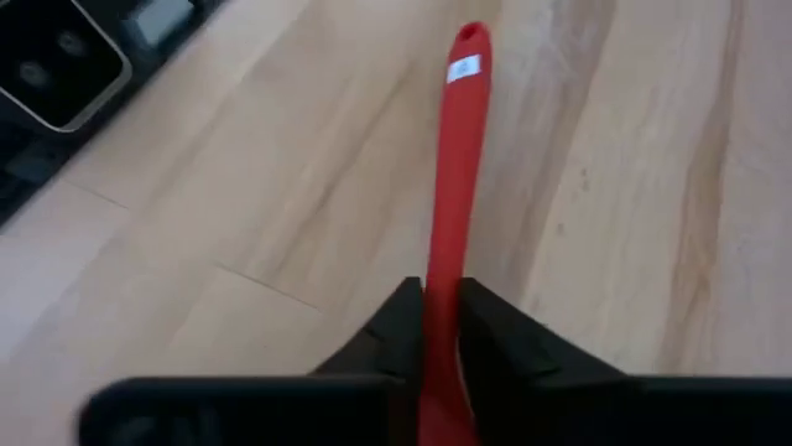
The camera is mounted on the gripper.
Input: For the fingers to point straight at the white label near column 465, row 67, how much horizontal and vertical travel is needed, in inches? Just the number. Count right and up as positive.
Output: [0.4, 2.3]
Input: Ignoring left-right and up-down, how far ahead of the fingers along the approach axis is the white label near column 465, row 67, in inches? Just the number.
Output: 1.2
